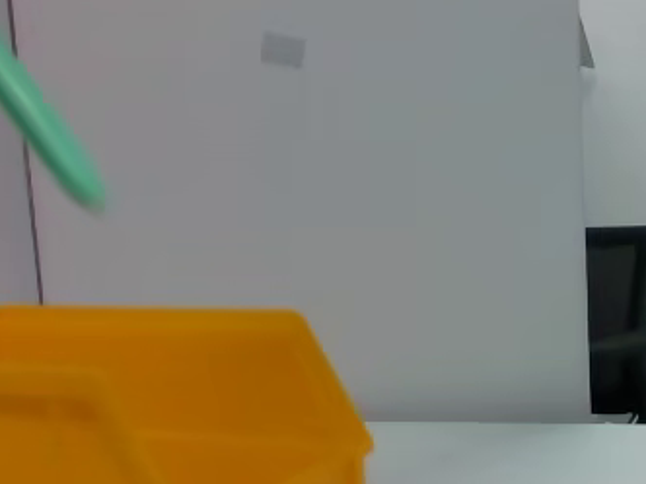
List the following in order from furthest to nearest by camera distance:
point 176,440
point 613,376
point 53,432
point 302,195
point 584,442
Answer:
point 613,376 > point 302,195 > point 584,442 > point 176,440 > point 53,432

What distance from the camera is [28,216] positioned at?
886 mm

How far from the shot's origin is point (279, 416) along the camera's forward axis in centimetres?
54.1

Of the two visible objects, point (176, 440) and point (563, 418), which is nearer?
point (176, 440)

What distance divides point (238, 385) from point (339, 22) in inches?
13.61

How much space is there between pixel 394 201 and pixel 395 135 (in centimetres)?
4.5

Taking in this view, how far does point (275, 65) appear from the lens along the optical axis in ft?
2.728

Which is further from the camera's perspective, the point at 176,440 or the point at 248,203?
the point at 248,203

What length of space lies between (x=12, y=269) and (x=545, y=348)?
1.250ft

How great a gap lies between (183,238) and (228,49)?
13.7cm

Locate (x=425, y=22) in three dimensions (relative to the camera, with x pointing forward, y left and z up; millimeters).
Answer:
(802, -68, 146)

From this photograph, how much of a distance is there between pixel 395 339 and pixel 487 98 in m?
0.179

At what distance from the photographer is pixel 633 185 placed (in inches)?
110.03

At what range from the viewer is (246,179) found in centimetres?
84.7

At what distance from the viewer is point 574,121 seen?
2.569ft

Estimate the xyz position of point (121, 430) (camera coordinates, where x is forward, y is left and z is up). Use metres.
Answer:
(0.422, 0.071, -0.067)

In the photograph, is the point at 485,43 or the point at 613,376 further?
the point at 613,376

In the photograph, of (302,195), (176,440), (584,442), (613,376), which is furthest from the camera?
(613,376)

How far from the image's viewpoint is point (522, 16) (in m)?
0.785

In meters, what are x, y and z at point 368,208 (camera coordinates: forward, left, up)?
(0.827, -0.032, 0.023)

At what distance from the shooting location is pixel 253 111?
840 millimetres

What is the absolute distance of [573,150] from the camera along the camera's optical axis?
786mm

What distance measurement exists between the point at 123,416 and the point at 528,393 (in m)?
0.445
